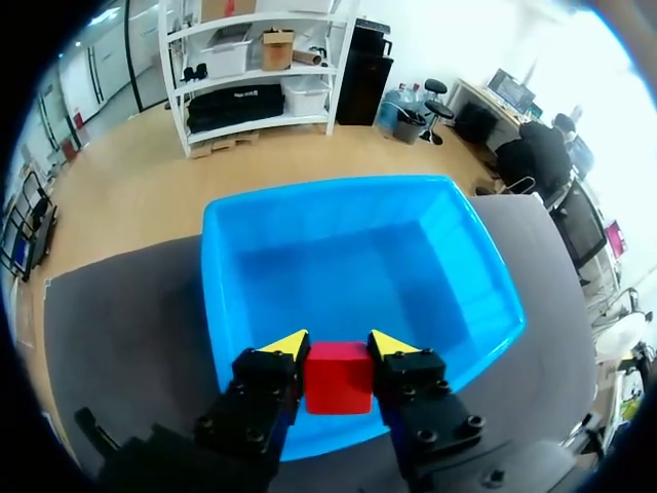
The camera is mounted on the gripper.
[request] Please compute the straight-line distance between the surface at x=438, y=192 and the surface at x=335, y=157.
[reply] About 52.0 inches.
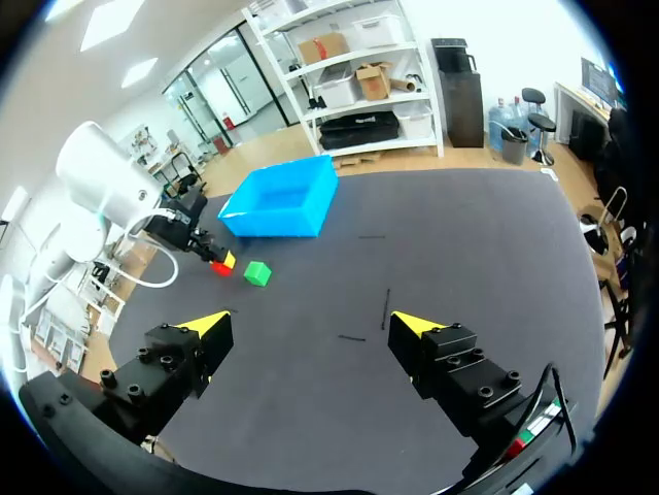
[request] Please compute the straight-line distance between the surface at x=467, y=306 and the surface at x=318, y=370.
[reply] About 8.0 inches.
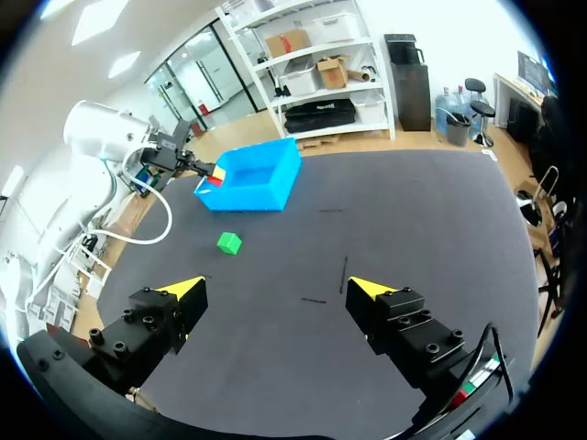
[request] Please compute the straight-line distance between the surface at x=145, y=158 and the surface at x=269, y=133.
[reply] About 93.6 inches.
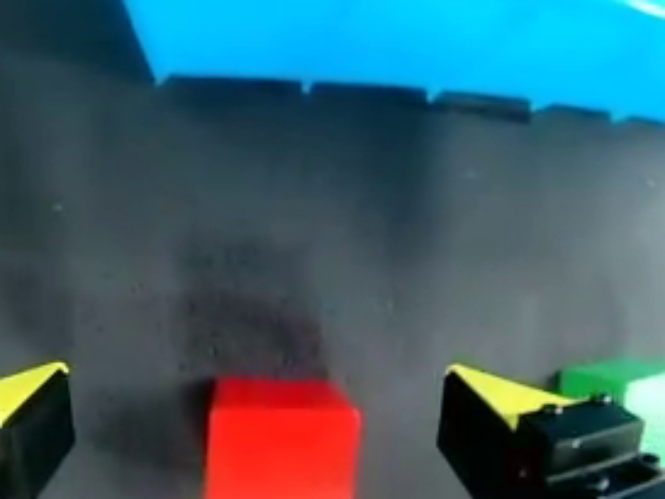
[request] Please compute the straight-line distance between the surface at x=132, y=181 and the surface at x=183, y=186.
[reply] About 0.5 inches.
